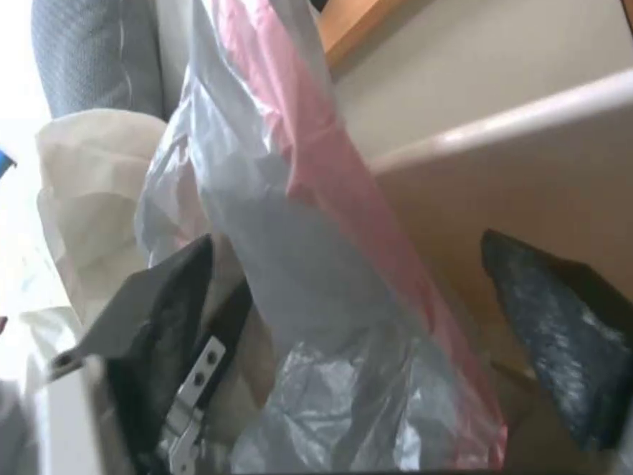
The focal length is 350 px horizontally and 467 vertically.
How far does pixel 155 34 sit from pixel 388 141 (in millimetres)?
483

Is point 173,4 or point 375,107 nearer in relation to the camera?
point 375,107

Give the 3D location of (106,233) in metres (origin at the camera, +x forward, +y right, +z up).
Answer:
(0.380, -0.231, 0.003)

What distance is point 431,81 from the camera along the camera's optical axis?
1.138 feet

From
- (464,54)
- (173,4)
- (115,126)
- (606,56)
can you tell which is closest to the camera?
(606,56)

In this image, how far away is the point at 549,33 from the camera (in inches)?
10.61

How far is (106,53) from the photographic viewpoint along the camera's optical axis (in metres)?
0.553

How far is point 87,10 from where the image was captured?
547 mm

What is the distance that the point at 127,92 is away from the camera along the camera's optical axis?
0.566 m

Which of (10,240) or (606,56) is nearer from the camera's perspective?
(606,56)

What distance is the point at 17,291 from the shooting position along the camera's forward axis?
373 mm

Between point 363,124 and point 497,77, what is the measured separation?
0.522 feet

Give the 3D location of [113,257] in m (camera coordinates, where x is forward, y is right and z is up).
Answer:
(0.398, -0.234, -0.018)

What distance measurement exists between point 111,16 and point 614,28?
25.35 inches

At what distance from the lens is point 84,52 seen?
55.2 cm

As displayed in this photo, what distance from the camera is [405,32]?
12.73 inches

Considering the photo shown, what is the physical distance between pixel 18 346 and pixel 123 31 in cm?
39.0

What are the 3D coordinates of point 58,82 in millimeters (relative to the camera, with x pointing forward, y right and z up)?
(581, -435, 195)

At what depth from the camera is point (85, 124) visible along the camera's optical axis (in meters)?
0.358

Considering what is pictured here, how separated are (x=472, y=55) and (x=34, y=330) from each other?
0.503 meters

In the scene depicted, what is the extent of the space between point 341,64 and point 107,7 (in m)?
0.420

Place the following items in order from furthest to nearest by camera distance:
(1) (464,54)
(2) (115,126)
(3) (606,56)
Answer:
(2) (115,126) > (1) (464,54) > (3) (606,56)
